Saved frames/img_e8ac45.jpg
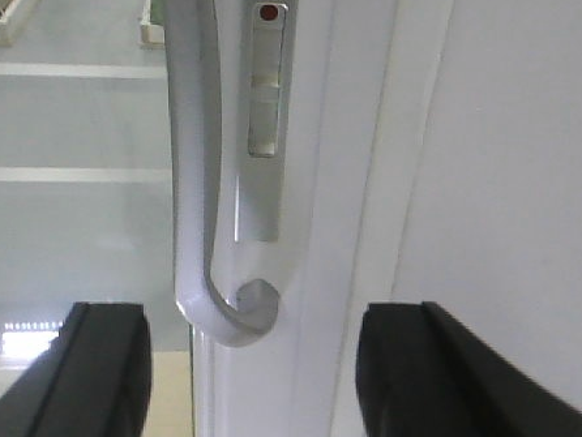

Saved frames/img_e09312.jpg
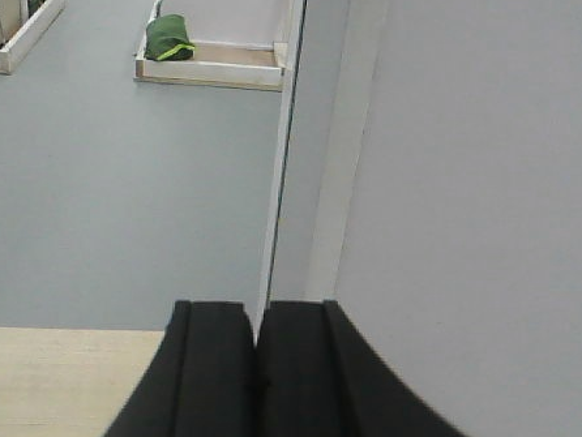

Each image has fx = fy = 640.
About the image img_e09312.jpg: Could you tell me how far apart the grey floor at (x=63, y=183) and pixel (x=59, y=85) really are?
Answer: Approximately 82.2 centimeters
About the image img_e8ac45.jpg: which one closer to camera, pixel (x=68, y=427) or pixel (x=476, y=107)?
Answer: Pixel (x=68, y=427)
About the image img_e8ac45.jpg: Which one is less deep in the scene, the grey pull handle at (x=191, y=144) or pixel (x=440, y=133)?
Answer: The grey pull handle at (x=191, y=144)
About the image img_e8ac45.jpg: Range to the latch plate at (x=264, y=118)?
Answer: Approximately 34.1 centimeters
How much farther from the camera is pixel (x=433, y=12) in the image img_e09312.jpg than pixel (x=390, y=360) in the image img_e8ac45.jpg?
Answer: 38.4 centimeters
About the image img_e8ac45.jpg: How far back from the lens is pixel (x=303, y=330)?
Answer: Approximately 44.4 centimeters
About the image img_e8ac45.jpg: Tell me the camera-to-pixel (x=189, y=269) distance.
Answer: Approximately 34.2 centimeters
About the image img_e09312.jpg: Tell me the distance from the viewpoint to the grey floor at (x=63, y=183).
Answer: Approximately 188.8 centimeters
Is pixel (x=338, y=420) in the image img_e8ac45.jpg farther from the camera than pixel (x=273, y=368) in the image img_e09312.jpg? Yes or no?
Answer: Yes
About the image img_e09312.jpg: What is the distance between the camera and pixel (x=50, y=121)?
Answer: Approximately 223.5 centimeters
